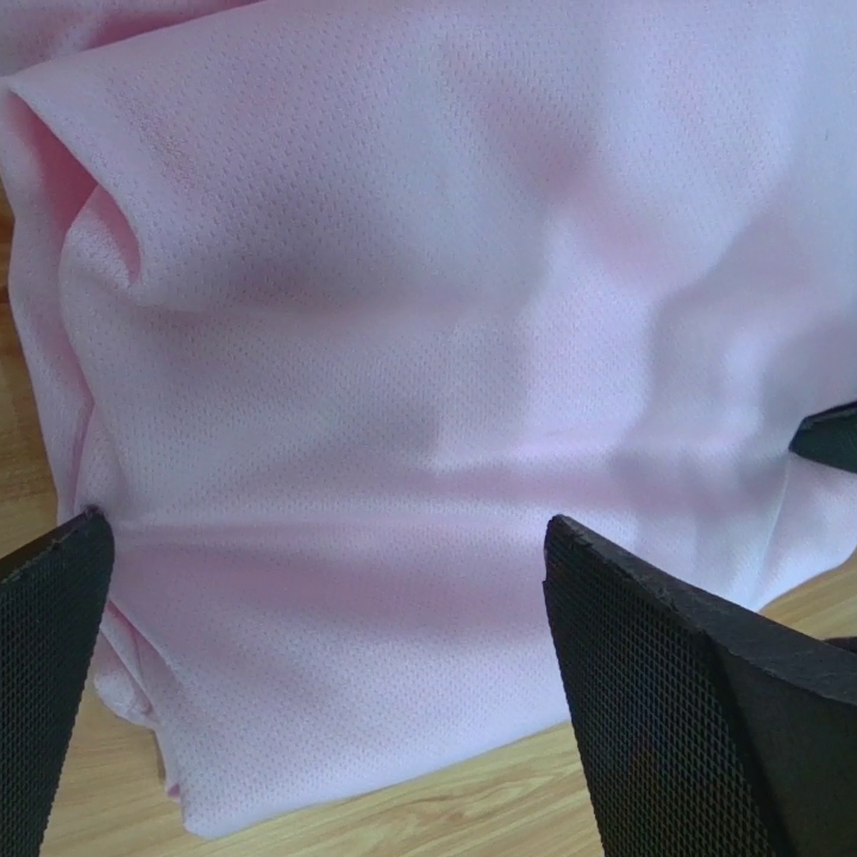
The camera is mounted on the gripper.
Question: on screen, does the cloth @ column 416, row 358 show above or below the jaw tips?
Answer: above

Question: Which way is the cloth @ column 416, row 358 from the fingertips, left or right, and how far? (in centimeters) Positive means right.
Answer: 1.8

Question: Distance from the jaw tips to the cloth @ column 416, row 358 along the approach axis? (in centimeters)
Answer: 2.8

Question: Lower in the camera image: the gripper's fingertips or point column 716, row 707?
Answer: point column 716, row 707

